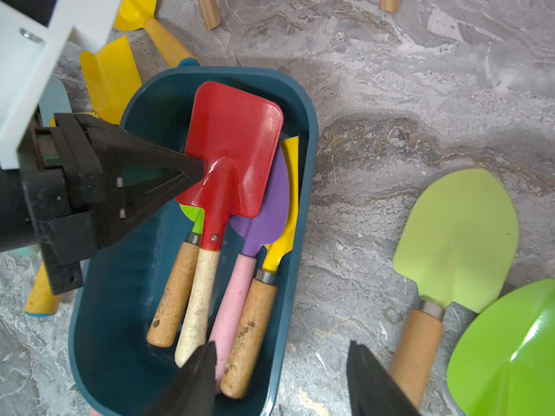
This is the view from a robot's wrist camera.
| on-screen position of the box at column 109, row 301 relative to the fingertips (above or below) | Above. |
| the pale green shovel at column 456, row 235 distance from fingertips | 17.5 centimetres. |
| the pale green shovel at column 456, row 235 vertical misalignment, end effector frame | Down 2.4 centimetres. |
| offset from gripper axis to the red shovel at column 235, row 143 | Left 3.9 centimetres, up 3.4 centimetres. |
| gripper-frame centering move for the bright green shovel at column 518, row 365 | Right 16.0 centimetres, down 8.5 centimetres. |
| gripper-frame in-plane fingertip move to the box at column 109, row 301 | Left 14.7 centimetres, down 8.1 centimetres. |
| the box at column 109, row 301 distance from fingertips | 19.8 centimetres. |
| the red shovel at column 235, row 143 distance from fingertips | 15.5 centimetres. |
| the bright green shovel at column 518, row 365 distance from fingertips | 19.0 centimetres. |
